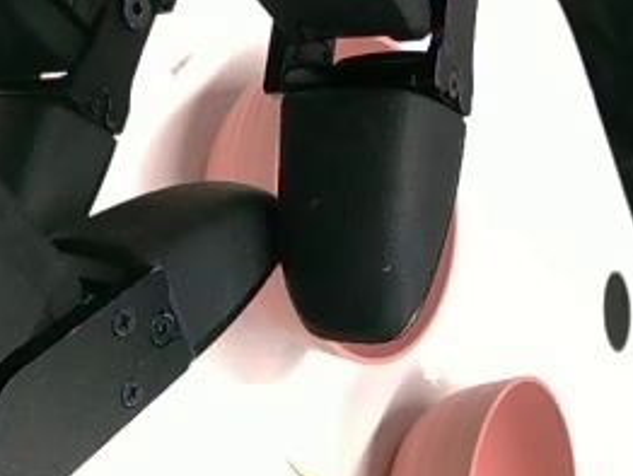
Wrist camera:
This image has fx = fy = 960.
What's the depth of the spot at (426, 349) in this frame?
Approximately 47.7 centimetres.
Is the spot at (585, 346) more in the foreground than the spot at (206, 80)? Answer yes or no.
No.
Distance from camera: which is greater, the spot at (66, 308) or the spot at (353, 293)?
The spot at (353, 293).
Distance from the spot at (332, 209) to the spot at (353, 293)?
Approximately 1.2 centimetres.
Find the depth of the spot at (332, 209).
Approximately 13.6 centimetres.
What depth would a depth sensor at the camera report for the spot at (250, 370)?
Approximately 37.1 centimetres.
